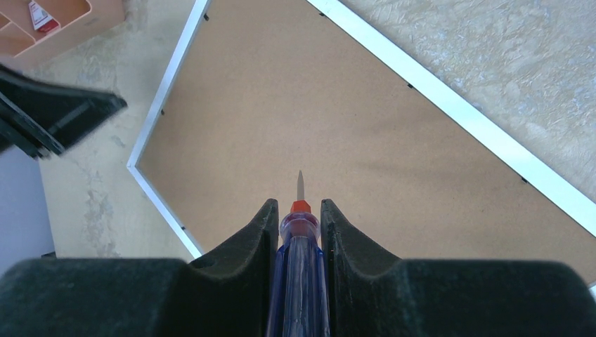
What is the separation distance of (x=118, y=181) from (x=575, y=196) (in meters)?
0.551

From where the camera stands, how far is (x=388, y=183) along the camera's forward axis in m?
0.263

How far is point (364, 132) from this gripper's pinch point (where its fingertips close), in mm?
139

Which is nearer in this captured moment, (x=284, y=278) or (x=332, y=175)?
(x=284, y=278)

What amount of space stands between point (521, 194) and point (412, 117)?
0.316 feet

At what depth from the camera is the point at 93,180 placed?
516mm

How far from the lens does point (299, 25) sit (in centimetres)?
28.5

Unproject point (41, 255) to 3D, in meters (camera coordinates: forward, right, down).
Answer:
(0.656, -0.570, 0.177)

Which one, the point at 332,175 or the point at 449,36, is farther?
the point at 332,175

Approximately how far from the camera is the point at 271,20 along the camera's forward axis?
0.978 feet

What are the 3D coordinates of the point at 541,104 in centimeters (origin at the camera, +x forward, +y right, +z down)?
(20.9, 16.5, -4.8)

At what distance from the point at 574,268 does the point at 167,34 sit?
18.11 inches

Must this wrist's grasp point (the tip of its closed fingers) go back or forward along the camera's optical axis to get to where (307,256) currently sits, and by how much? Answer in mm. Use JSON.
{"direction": "back", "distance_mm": 35}

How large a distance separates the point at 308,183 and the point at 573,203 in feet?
0.671

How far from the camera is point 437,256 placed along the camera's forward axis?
25.4 cm

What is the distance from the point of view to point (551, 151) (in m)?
0.211

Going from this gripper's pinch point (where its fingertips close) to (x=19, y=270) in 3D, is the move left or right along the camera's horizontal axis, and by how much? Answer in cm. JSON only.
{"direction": "left", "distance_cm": 3.0}

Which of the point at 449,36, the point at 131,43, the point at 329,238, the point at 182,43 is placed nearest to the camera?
the point at 329,238

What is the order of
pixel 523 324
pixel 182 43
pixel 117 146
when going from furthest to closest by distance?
pixel 117 146 → pixel 182 43 → pixel 523 324

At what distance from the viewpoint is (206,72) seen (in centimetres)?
34.5

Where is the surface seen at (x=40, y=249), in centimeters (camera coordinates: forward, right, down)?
(65.2, -57.0, 16.4)

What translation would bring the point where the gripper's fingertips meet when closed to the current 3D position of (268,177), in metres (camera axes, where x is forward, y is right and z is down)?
(0.174, -0.035, -0.011)

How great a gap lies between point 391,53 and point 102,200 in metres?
0.510

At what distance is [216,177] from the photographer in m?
0.362

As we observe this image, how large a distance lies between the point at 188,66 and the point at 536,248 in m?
0.383

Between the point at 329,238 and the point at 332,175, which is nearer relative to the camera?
the point at 329,238

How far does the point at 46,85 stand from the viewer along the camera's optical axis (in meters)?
0.286
